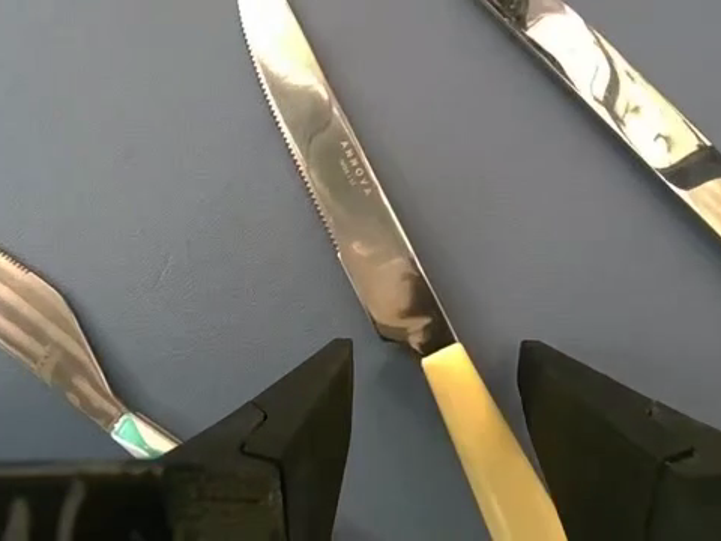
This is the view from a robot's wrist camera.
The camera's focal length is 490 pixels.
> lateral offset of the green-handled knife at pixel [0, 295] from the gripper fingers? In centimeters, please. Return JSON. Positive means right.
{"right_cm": -10.5}
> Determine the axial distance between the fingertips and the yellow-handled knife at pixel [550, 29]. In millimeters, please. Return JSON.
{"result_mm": 26}
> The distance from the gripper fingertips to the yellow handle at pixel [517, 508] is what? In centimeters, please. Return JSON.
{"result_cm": 3.4}
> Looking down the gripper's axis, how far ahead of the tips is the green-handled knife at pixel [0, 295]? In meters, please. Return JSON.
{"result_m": 0.011}
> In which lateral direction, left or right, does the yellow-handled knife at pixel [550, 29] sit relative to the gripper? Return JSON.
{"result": "right"}
